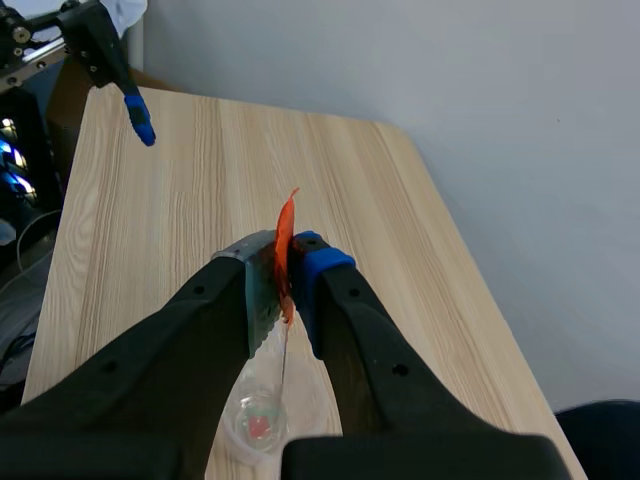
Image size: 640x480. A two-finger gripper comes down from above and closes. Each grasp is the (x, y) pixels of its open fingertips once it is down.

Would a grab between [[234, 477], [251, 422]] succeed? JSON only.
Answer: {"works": true}

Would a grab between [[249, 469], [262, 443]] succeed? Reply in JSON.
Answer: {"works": true}

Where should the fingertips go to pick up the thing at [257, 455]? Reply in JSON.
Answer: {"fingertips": [[244, 471], [260, 439]]}

